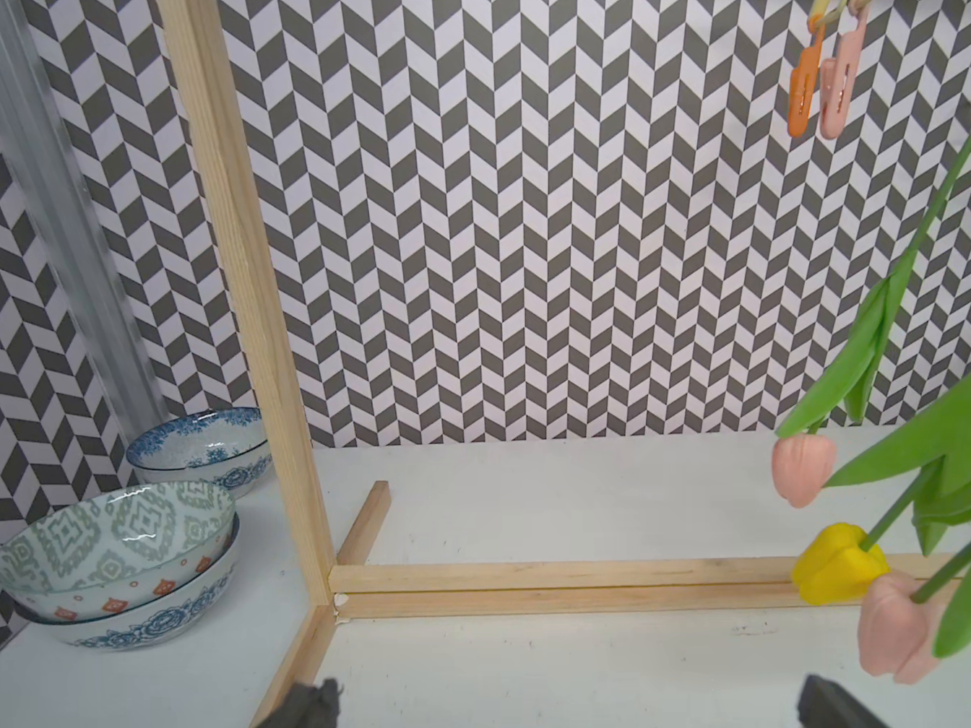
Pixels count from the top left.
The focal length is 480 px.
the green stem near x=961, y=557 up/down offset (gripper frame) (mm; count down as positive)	46
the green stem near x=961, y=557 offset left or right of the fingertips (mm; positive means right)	169
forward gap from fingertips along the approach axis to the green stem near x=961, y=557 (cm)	8.8
